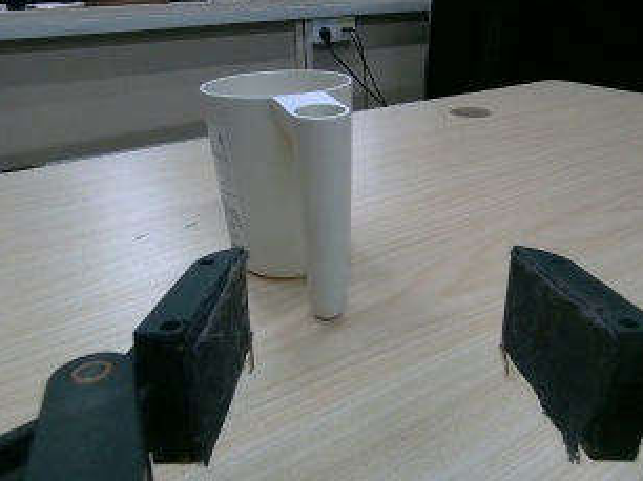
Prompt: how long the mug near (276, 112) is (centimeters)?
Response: 11.8 cm

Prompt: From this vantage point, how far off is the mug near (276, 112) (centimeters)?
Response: 19.9 cm

